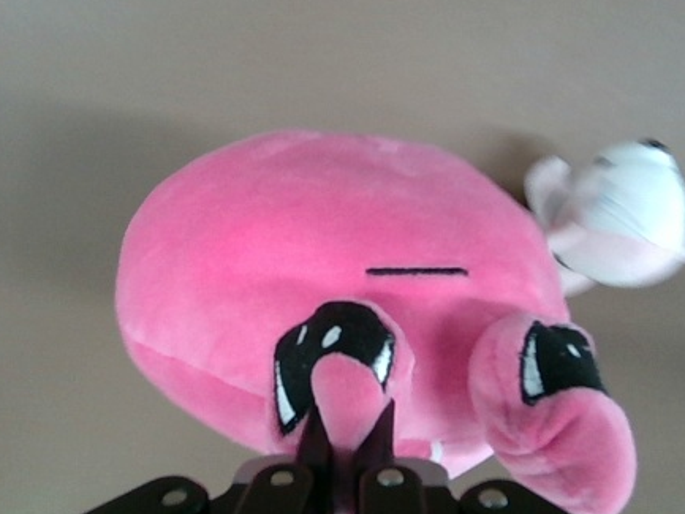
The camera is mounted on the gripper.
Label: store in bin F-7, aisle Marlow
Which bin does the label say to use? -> Bin F-7
Please report the distance between the lens and the spot at pixel (219, 418). -> about 8 inches
Estimate how far the spot at pixel (586, 302) lies from the toy @ (306, 255) in the physical scene. -> about 20 inches
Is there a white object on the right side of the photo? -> Yes, there is a white object on the right side.
In this picture, how far from the camera is the spot at pixel (315, 8)? -> about 20 inches
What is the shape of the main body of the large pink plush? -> Its main body is a rounded oval.
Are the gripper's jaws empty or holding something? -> Holding part of the plush
The toy @ (306, 255) vs the spot at pixel (16, 366), which is nearer the lens? -> the toy @ (306, 255)
